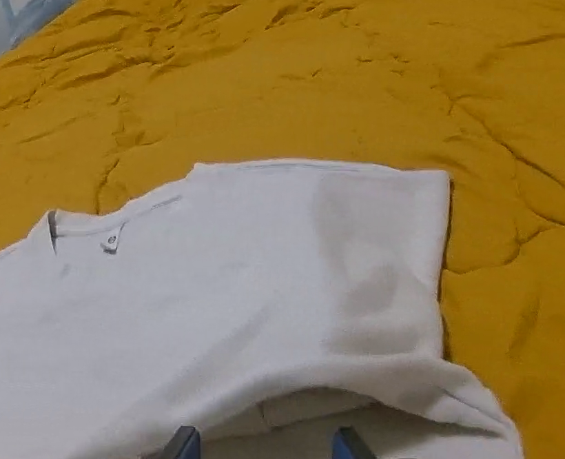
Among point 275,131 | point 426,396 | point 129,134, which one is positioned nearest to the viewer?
point 426,396

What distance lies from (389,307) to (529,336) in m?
0.073

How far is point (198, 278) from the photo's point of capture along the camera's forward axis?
329 millimetres

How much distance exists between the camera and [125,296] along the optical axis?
34.2 cm

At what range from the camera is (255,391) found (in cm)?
18.3

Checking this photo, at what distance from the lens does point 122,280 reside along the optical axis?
36.0 cm

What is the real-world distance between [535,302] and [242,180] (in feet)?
0.803

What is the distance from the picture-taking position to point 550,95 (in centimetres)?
41.7

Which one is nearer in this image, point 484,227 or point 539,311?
point 539,311

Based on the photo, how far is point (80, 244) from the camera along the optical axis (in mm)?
428

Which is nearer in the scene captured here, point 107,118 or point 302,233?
point 302,233

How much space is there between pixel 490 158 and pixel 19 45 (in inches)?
52.63

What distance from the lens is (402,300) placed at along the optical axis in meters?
0.252

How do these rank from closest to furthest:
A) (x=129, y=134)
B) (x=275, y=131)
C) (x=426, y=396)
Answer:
(x=426, y=396) → (x=275, y=131) → (x=129, y=134)

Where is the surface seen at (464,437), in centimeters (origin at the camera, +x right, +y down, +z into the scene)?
(7.6, 8.3, 18.8)

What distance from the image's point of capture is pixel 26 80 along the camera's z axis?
1.105 meters

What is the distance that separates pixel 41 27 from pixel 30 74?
310 mm

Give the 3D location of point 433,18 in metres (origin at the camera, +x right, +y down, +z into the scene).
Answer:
(0.211, -0.306, 0.664)

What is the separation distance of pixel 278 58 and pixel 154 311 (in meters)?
0.454

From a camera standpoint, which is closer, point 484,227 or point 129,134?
point 484,227

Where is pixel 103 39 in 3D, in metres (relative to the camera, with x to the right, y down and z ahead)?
(-0.446, -0.498, 1.189)

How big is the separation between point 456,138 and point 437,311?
0.196m

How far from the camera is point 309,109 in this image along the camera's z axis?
50.5 cm
